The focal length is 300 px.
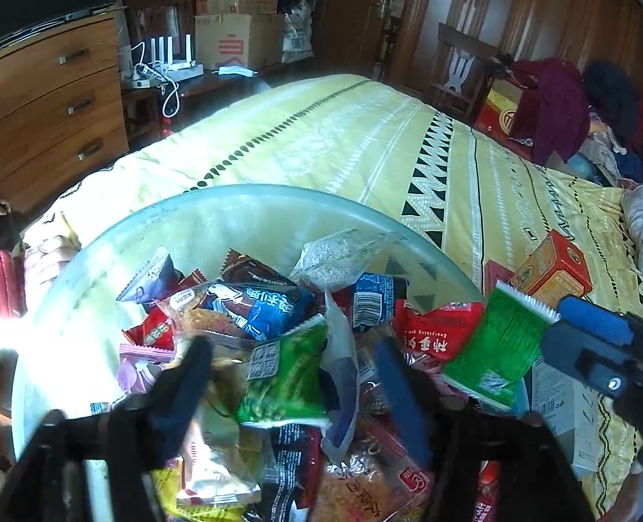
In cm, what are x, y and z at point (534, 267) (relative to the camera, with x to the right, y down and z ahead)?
(30.6, 0.6, 34.8)

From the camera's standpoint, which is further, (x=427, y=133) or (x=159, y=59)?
(x=159, y=59)

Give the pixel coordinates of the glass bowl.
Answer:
(245, 203)

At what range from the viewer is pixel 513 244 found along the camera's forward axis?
54.7 cm

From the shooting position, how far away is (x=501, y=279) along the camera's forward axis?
0.46 meters

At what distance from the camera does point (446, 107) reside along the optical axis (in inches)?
66.59

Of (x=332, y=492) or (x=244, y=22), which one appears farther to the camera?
(x=244, y=22)

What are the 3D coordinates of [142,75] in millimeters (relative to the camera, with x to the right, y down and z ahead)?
(-682, -753, 865)

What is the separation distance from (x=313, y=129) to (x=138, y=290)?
564 mm

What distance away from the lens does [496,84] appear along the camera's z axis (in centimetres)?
126.6

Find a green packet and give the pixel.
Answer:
(289, 374)

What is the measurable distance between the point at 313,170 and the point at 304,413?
1.469 feet

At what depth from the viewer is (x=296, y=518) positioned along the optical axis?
10.7cm

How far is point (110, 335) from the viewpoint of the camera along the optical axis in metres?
0.20

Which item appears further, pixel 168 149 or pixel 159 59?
pixel 159 59

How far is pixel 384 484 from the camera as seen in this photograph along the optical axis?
0.12m

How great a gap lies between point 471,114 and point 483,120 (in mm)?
139

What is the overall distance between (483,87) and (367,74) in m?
1.01

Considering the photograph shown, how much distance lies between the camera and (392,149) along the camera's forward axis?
2.153ft
